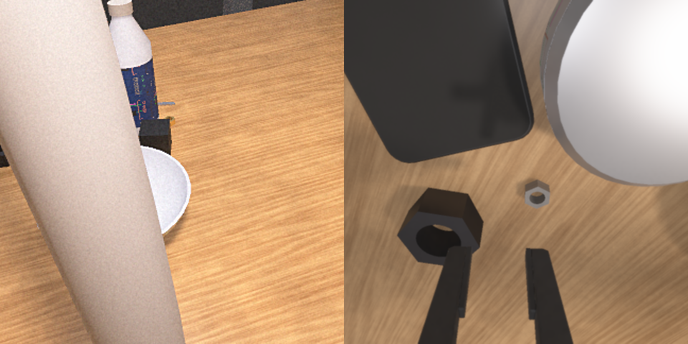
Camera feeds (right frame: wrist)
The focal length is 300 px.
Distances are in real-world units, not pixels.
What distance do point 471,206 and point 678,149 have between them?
10.2cm

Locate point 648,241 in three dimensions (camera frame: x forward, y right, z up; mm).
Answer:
(182, 80, -42)

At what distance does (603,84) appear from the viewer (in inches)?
3.73

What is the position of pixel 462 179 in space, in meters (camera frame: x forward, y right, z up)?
(0.158, -0.029, -0.004)

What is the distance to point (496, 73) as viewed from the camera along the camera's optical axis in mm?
119

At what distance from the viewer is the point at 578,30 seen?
86 mm

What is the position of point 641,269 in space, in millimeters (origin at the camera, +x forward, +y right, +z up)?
(196, 81, -63)

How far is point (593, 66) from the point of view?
92 millimetres

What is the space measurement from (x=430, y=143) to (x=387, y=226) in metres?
0.07

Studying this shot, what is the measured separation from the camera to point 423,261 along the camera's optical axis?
16.5 cm

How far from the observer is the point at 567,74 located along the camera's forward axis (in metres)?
0.09

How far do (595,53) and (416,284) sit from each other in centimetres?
19.2

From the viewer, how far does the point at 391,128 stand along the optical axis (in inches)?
5.23

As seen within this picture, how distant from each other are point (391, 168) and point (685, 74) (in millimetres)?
136

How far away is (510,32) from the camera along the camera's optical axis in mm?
111

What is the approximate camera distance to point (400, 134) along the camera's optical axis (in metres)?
0.14
